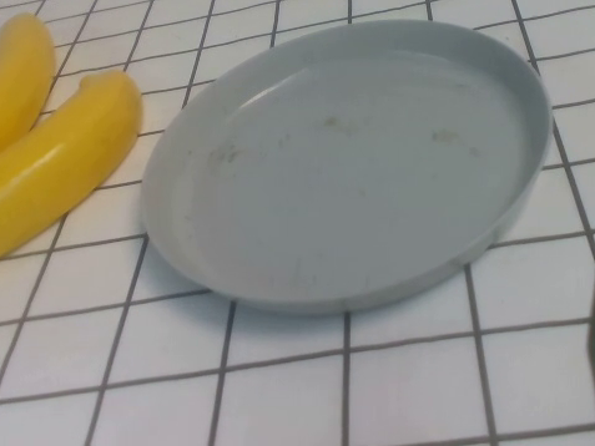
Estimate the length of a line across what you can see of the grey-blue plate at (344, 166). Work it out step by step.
True size ≈ 18.4 cm
Opposite edges: (141, 197), (549, 139)
Apparent size = √((549 - 141)² + (197 - 139)²) = 412 px
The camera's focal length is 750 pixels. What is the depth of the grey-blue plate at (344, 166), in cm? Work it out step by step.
Distance = focal length × true size / apparent size = 750 × 18.4 / 412 = 33.5 cm
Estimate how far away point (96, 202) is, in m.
0.387
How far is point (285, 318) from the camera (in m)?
0.303
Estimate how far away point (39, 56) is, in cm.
47.5
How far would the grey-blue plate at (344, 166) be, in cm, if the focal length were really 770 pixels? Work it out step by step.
Distance = focal length × true size / apparent size = 770 × 18.4 / 412 = 34.4 cm
